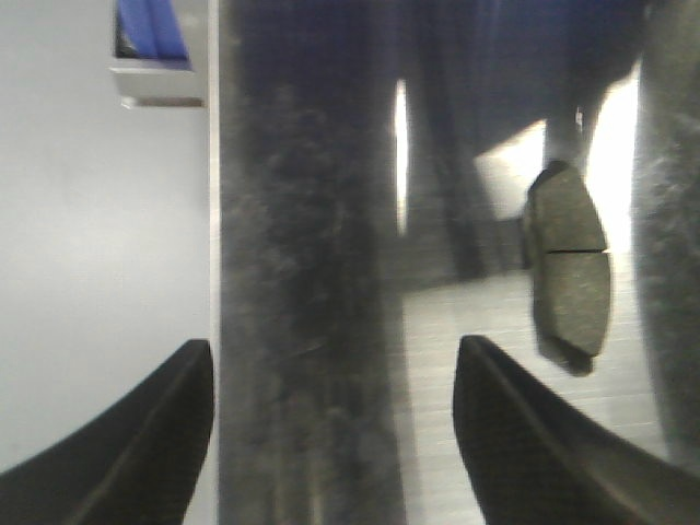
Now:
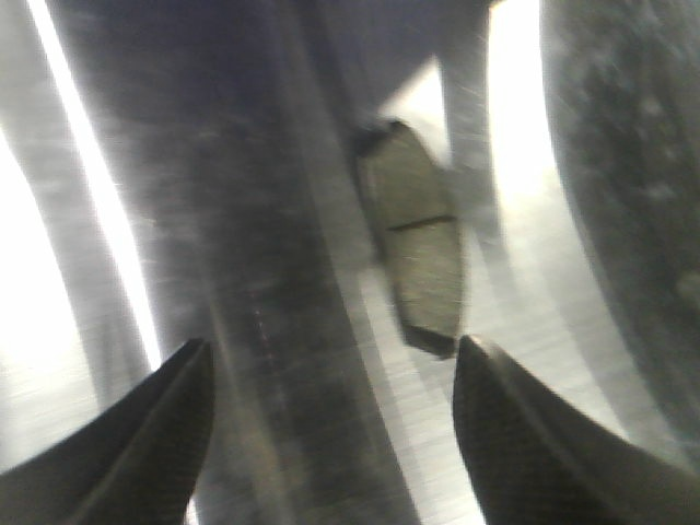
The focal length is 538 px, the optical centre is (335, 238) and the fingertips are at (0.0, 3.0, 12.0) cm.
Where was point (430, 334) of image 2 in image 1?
[572, 349]
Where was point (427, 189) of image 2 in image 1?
[586, 225]
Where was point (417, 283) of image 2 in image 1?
[566, 302]
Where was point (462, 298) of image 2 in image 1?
[607, 323]
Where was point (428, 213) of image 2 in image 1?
[586, 245]
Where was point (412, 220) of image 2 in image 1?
[570, 248]
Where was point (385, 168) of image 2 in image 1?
[552, 201]
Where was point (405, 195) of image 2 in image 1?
[566, 225]
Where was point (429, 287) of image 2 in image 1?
[577, 307]
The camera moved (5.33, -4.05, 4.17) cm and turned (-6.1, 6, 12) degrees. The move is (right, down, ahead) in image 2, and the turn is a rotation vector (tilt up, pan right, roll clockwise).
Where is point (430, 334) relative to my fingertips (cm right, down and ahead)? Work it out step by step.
Same point in image 1: (572, 349)
Lens distortion: small
Corrected for the turn = (572, 349) rotated by (6.1, -6, -12) degrees = (516, 244)
Shift in y = 244 − 334 = -90 px
Pixels from centre = 244 − 238 = 6 px
Depth = (focal length × move down − pixels from centre × move ahead) ÷ shift = (538 × (-4.05) − 6 × 4.17) ÷ (-90) = (-2178.9 − 25.02) ÷ (-90) = -2203.92 ÷ (-90) = 24.5 cm
Right of the camera = (x − centre x) × depth ÷ focal length = (430 − 335) × 24.5 ÷ 538 = 4.3 cm
Down from the camera = (y − centre y) × depth ÷ focal length = (334 − 238) × 24.5 ÷ 538 = 4.4 cm
From the fingertips = (right, down, depth) − fingertips = (4.3, 4.4, 24.5) − (0.0, 3.0, 12.0) = (4.3, 1.4, 12.5) cm
Between the fingers? no
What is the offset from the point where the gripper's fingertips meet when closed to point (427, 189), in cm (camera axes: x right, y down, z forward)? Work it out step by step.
Same point in image 1: (586, 225)
Lens distortion: small
Corrected for the turn = (586, 225) rotated by (6.1, -6, -12) degrees = (510, 125)
Shift in x = 510 − 427 = 83 px
Pixels from centre = 510 − 335 = 175 px
Depth = (focal length × move right − pixels from centre × move ahead) ÷ shift = (538 × 5.33 − 175 × 4.17) ÷ 83 = (2867.54 − 729.75) ÷ 83 = 2137.79 ÷ 83 = 25.8 cm
Right of the camera = (x − centre x) × depth ÷ focal length = (427 − 335) × 25.8 ÷ 538 = 4.4 cm
Down from the camera = (y − centre y) × depth ÷ focal length = (189 − 238) × 25.8 ÷ 538 = -2.3 cm
From the fingertips = (right, down, depth) − fingertips = (4.4, -2.3, 25.8) − (0.0, 3.0, 12.0) = (4.4, -5.3, 13.8) cm
Between the fingers? no
